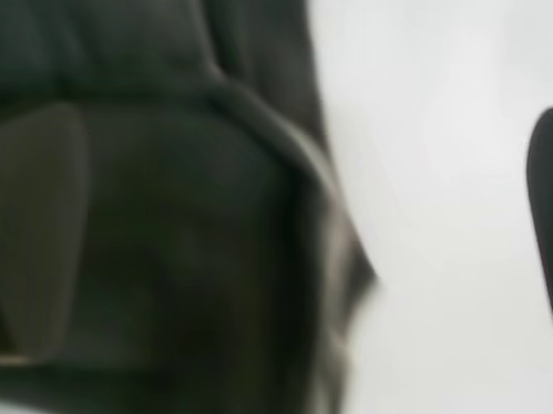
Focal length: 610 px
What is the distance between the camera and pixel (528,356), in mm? 191 mm.
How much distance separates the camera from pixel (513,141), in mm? 182 mm.
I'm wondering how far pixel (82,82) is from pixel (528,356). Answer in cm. 15.5 cm.
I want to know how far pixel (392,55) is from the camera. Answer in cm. 17.7 cm.
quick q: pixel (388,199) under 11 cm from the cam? No.
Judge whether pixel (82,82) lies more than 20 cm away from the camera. No.
